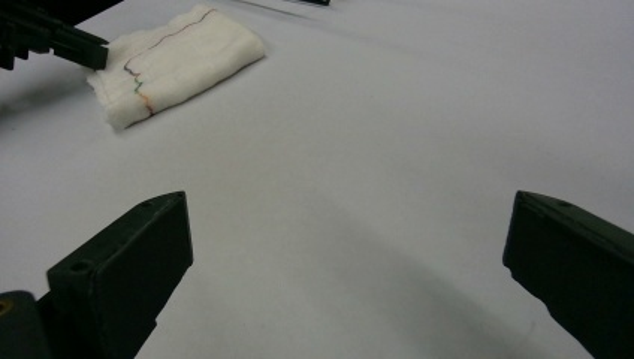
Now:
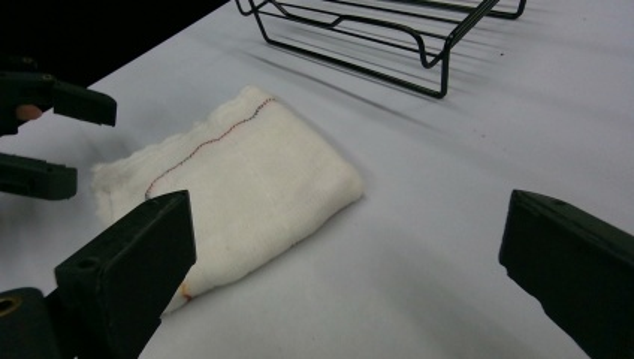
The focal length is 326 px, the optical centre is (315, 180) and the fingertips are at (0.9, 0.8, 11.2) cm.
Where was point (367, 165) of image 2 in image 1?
[271, 41]
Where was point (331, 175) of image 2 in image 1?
[243, 39]
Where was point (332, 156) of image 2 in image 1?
[245, 31]
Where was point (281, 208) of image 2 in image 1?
[210, 58]
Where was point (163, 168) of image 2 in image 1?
[136, 51]
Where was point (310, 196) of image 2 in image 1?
[228, 50]
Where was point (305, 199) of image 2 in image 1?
[225, 52]
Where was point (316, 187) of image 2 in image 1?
[232, 46]
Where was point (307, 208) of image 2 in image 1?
[226, 56]
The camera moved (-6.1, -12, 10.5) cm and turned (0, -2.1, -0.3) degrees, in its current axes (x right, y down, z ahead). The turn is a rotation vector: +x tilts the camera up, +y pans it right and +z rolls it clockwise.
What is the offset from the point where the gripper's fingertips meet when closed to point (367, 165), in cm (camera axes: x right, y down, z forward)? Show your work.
In image 1: (271, 41)
Lens distortion: small
Corrected for the turn = (271, 41) rotated by (0, 2.1, 0.3) degrees = (284, 41)
Parallax in y = 41 - 165 = -124 px
Pixels from centre = 41 - 180 = -139 px
Depth = (focal length * move down - pixels from centre * move ahead) / parallax = (326 * (-12) - (-139) * 10.5) / (-124) = (-3912 - (-1459.5)) / (-124) = -2452.5 / (-124) = 19.8 cm
Right of the camera = (x - centre x) * depth / focal length = (367 - 315) * 19.8 / 326 = 3.2 cm
Down from the camera = (y - centre y) * depth / focal length = (165 - 180) * 19.8 / 326 = -0.9 cm
Offset = (right, down, depth) - fingertips = (3.2, -0.9, 19.8) - (0.9, 0.8, 11.2) = (2.3, -1.7, 8.6) cm
If I closed now, would that point be between the fingertips? no
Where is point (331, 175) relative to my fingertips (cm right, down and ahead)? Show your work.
In image 1: (243, 39)
Lens distortion: small
Corrected for the turn = (243, 39) rotated by (0, 2.1, 0.3) degrees = (256, 40)
Parallax in y = 40 - 175 = -135 px
Pixels from centre = 40 - 180 = -140 px
Depth = (focal length * move down - pixels from centre * move ahead) / parallax = (326 * (-12) - (-140) * 10.5) / (-135) = (-3912 - (-1470)) / (-135) = -2442 / (-135) = 18.1 cm
Right of the camera = (x - centre x) * depth / focal length = (331 - 315) * 18.1 / 326 = 0.9 cm
Down from the camera = (y - centre y) * depth / focal length = (175 - 180) * 18.1 / 326 = -0.3 cm
Offset = (right, down, depth) - fingertips = (0.9, -0.3, 18.1) - (0.9, 0.8, 11.2) = (0.0, -1.1, 6.9) cm
If I closed now, would that point be between the fingertips? no
